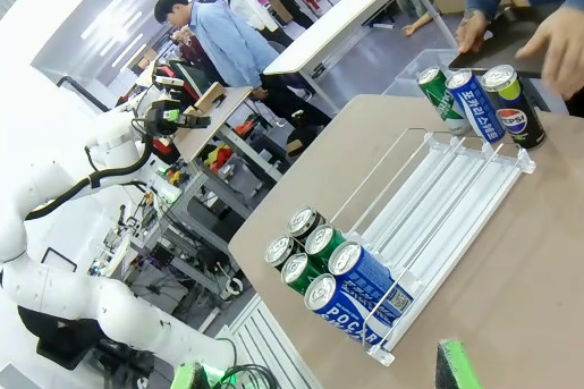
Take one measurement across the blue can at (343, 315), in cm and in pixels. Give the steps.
Real size ≈ 4.2 cm
Opposite edges: (334, 325), (356, 302)
Size in the image = √((356 − 334)² + (325 − 302)²) = 32 px
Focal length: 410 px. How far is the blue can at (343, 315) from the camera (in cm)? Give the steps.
Depth = focal length × real size ÷ size in the image = 410 × 4.2 ÷ 32 = 53.8 cm
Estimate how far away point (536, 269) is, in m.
0.499
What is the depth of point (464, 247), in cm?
58.8
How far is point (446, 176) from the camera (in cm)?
70.5
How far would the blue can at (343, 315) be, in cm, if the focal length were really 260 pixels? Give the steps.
Depth = focal length × real size ÷ size in the image = 260 × 4.2 ÷ 32 = 34.1 cm
